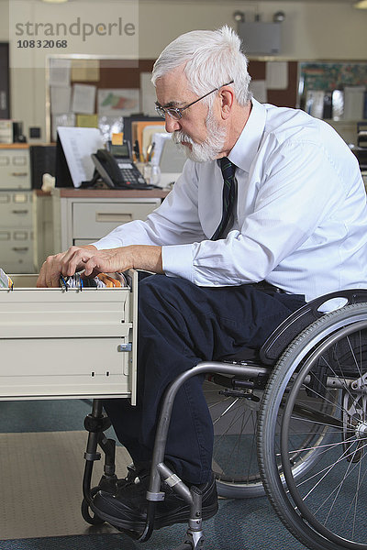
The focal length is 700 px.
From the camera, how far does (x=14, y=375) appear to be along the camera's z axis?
1191 mm

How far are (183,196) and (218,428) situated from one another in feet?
2.00

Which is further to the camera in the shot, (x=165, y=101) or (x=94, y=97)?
(x=94, y=97)

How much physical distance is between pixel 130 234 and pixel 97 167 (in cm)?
152

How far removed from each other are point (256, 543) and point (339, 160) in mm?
860

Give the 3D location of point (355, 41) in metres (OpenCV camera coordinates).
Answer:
(1.90, -2.58, 7.73)

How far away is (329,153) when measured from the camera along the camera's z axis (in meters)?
1.42

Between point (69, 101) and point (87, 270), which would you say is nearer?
point (87, 270)

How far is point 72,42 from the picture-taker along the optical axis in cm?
595

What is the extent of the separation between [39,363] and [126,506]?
339 mm

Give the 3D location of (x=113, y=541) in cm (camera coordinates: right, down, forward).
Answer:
(-16, 59, 155)

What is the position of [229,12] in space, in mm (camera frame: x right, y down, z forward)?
(506, -2870, 7648)

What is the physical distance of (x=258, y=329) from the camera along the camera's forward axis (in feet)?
4.42

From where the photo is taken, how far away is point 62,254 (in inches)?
54.2

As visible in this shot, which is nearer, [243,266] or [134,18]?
[243,266]

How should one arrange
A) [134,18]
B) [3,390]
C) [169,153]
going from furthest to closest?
[134,18]
[169,153]
[3,390]

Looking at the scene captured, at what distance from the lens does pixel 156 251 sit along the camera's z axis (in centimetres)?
138

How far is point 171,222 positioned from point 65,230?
1370 mm

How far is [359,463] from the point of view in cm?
171

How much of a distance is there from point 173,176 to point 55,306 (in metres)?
2.45

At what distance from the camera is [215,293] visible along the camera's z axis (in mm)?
1349

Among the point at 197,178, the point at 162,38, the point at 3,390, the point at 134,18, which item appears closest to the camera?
the point at 3,390

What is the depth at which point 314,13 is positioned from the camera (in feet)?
25.3
